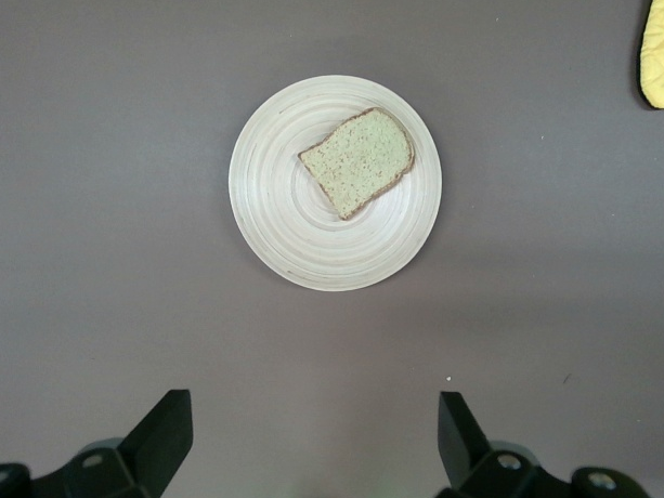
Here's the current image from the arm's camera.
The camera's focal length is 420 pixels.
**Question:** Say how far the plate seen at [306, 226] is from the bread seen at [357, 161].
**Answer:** 12.2 cm

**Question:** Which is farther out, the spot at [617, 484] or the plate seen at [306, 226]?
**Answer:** The plate seen at [306, 226]

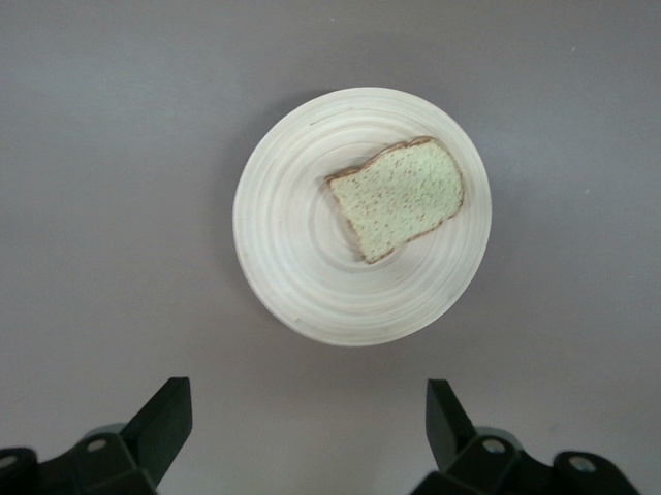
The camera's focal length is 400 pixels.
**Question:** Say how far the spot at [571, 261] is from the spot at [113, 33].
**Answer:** 62.8 cm

